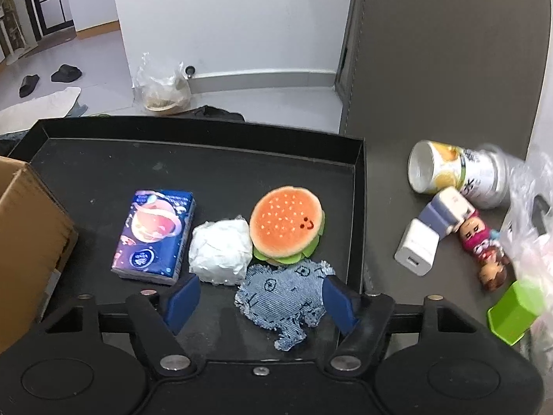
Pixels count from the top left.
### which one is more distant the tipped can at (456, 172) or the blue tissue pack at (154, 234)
Between the tipped can at (456, 172) and the blue tissue pack at (154, 234), the object deeper in the scene is the tipped can.

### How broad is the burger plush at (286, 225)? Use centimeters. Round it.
The real width of the burger plush at (286, 225) is roughly 5 centimeters.

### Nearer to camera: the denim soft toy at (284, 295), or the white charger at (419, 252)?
Looking at the denim soft toy at (284, 295) and the white charger at (419, 252), the camera sits closer to the denim soft toy.

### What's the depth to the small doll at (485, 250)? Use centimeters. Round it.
The small doll at (485, 250) has a depth from the camera of 25 centimeters.

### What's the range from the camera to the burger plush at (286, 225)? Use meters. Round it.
The distance from the camera to the burger plush at (286, 225) is 0.19 meters.

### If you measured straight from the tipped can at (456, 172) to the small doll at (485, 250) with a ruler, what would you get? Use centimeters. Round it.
distance from the tipped can at (456, 172) to the small doll at (485, 250) is roughly 10 centimeters

